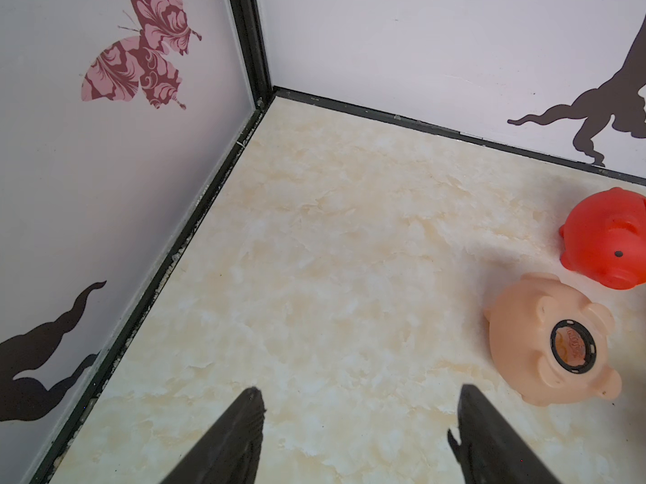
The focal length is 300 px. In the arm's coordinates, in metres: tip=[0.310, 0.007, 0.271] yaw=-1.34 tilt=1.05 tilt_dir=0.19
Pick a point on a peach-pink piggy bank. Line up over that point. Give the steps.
Peach-pink piggy bank: at (551, 329)
Where the gripper would land: (340, 433)
Gap right in the image: about 0.191 m
Gap up in the image: about 0.073 m
Image right, in the arm's axes = (cos(yaw), sin(yaw)) = (cos(-1.34), sin(-1.34)) = (0.229, -0.973)
Image up, in the arm's axes = (-sin(yaw), cos(yaw)) = (0.973, 0.229)
Move = gap right * image right + gap up * image up = 0.191 * (0.229, -0.973) + 0.073 * (0.973, 0.229) = (0.115, -0.169) m
Target = tip + move = (0.310, 0.007) + (0.115, -0.169) = (0.425, -0.162) m
Distance to move = sqrt(0.115^2 + (-0.169)^2) = 0.204 m
Lined up to begin with (within 0.02 m)? 0.204 >= 0.02, so no
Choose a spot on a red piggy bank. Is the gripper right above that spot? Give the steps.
Red piggy bank: at (620, 242)
Where the gripper would land: (340, 433)
Gap right in the image: about 0.316 m
Gap up in the image: about 0.170 m
Image right, in the arm's axes = (cos(yaw), sin(yaw)) = (cos(-1.34), sin(-1.34)) = (0.229, -0.973)
Image up, in the arm's axes = (-sin(yaw), cos(yaw)) = (0.973, 0.229)
Move = gap right * image right + gap up * image up = 0.316 * (0.229, -0.973) + 0.170 * (0.973, 0.229) = (0.238, -0.269) m
Target = tip + move = (0.310, 0.007) + (0.238, -0.269) = (0.548, -0.262) m
Distance to move = sqrt(0.238^2 + (-0.269)^2) = 0.359 m
Lined up (within 0.02 m)? 0.359 >= 0.02, so no
